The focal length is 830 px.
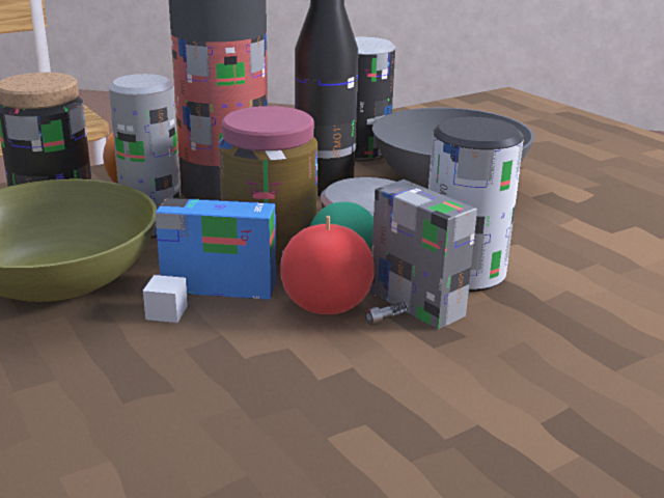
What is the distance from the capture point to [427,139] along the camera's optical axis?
89.3 cm

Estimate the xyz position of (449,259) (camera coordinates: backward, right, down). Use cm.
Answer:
(-57.1, 8.1, 0.7)

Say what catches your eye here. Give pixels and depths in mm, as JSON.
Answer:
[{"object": "bolt", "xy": [384, 312], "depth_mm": 595}, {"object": "jar", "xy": [42, 128], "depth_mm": 688}, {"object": "cube", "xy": [165, 299], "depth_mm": 586}, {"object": "can", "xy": [481, 183], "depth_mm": 599}]

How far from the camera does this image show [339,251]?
1.886 ft

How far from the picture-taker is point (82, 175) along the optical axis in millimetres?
731

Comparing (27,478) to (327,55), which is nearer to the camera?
(27,478)

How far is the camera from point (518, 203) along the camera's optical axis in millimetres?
803

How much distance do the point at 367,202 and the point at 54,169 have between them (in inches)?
10.73

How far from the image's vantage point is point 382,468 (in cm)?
46.0

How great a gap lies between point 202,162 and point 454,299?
0.975 ft

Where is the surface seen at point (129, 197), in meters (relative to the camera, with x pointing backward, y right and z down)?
(-0.685, -0.170, -0.043)

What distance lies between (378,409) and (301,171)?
0.212m

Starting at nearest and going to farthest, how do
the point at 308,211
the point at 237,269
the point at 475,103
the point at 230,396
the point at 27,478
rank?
the point at 27,478 < the point at 230,396 < the point at 237,269 < the point at 308,211 < the point at 475,103

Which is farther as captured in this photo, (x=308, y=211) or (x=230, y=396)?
(x=308, y=211)

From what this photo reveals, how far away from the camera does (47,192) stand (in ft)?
2.283

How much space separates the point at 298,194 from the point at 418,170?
175 millimetres

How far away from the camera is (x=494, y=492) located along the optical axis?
44.6 centimetres

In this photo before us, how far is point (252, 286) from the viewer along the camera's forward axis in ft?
2.040
